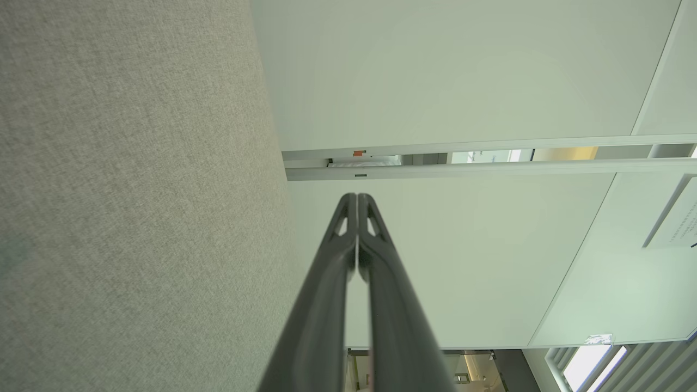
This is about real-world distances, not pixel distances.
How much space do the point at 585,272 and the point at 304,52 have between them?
47.50 inches

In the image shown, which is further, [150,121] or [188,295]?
[188,295]

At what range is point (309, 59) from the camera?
644 millimetres

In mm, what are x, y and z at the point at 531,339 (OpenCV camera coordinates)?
(805, 674, 1129)

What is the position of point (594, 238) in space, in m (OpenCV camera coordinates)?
(0.838, 0.177, 0.868)

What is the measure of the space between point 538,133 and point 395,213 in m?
0.454

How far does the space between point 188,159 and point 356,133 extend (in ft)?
1.823

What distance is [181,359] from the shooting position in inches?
7.59

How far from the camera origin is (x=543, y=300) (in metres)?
1.002

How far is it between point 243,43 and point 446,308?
3.707 ft

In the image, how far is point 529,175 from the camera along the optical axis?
767 millimetres

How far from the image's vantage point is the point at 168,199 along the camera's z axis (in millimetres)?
187

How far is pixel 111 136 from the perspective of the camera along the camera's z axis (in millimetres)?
147

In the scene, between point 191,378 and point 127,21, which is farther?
point 191,378

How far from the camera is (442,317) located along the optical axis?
1091 millimetres

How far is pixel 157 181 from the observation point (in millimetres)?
178

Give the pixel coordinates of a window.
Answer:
(587, 368)

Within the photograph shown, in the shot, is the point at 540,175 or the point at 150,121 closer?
the point at 150,121
